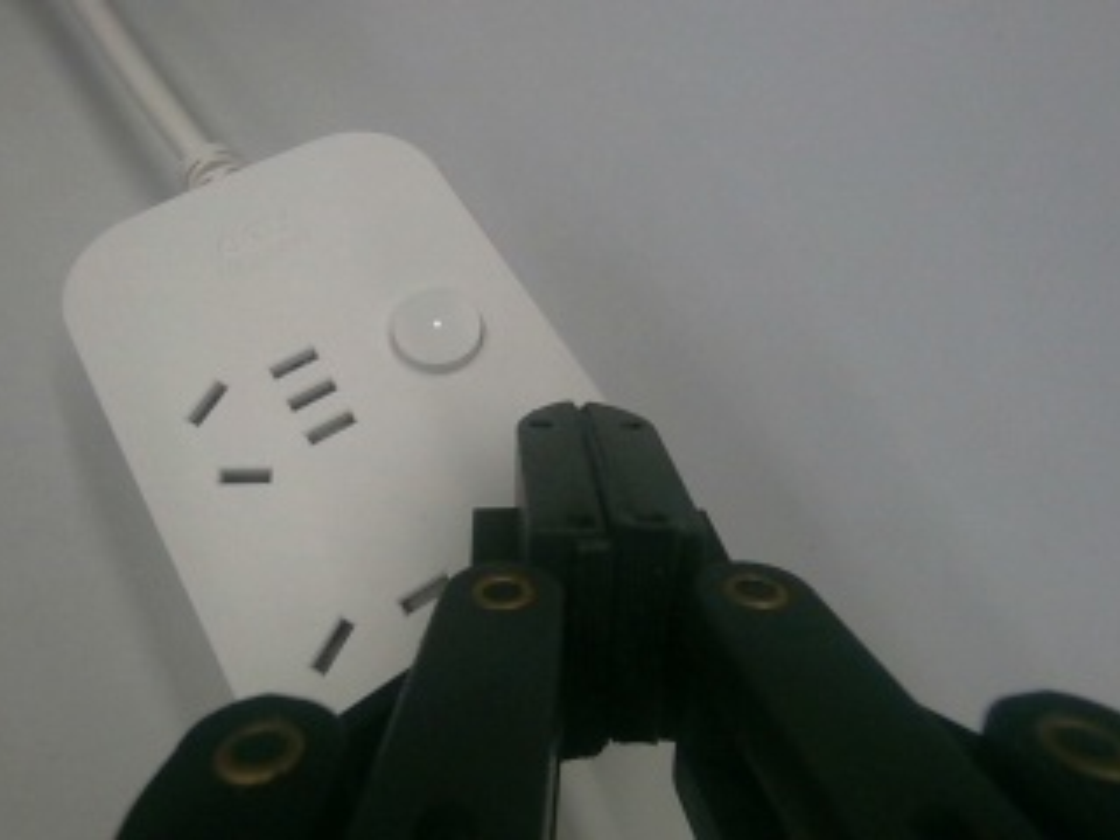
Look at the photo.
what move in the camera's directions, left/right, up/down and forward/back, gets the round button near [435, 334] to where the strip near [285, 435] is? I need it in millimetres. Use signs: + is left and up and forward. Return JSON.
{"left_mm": 22, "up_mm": -16, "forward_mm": -7}
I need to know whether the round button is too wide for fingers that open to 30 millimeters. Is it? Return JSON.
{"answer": false}
